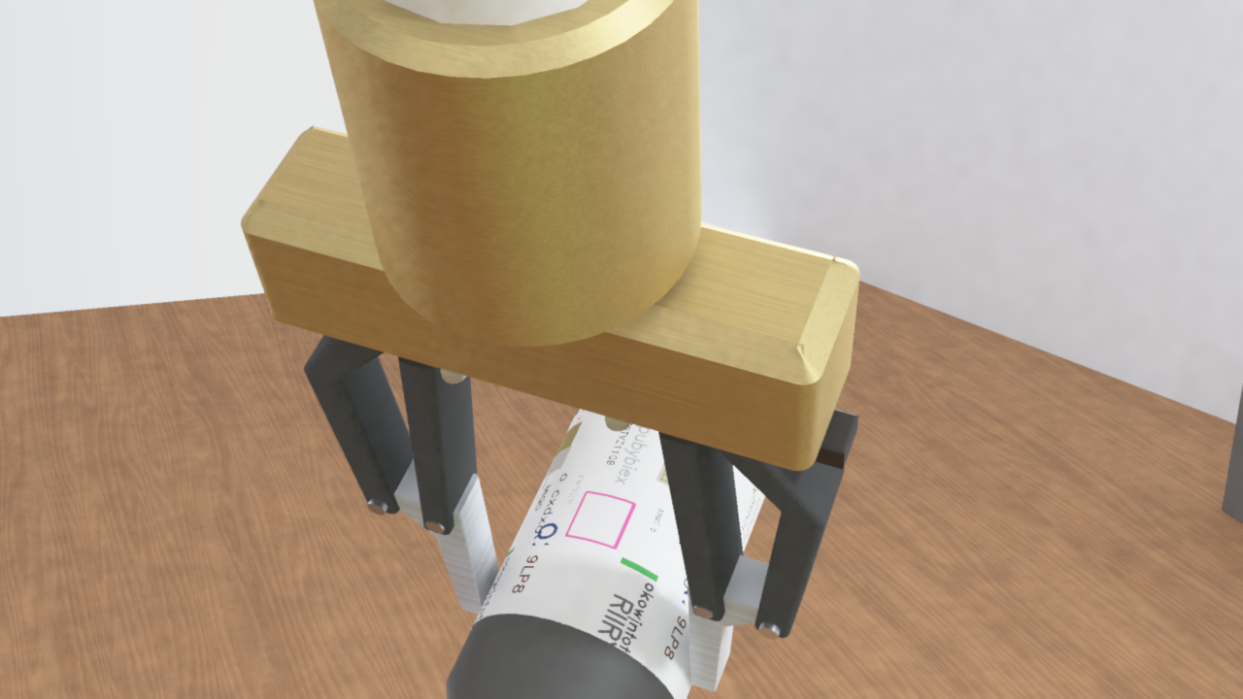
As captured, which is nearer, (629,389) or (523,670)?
(629,389)

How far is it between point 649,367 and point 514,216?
5.0 cm

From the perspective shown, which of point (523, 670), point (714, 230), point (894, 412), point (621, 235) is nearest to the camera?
point (621, 235)

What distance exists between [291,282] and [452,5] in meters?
0.098

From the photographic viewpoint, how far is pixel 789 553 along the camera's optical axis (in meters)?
0.325

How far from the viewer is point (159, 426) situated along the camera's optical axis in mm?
3266

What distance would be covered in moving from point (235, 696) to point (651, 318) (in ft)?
7.256

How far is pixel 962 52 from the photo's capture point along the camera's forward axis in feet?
12.610

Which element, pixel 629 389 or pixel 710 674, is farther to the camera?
pixel 710 674

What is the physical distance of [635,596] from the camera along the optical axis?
0.382 metres

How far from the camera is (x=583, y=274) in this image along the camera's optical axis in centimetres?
25.4

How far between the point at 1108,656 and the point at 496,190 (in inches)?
96.68

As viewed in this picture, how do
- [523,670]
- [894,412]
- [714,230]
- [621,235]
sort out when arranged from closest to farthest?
[621,235], [714,230], [523,670], [894,412]

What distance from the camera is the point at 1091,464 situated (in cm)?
319.9

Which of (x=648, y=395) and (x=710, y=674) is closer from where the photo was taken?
(x=648, y=395)

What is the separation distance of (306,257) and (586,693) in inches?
5.07

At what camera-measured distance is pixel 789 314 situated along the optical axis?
272 millimetres

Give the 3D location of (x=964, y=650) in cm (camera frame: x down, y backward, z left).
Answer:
(46.8, -252.0, -53.3)

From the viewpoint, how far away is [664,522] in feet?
1.291

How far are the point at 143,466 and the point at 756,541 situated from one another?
1177mm

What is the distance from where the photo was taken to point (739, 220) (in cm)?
465.2

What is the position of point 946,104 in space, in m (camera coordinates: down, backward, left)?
(-0.592, -3.917, -0.784)

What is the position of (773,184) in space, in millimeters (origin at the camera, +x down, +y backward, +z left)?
(-457, -4500, -422)
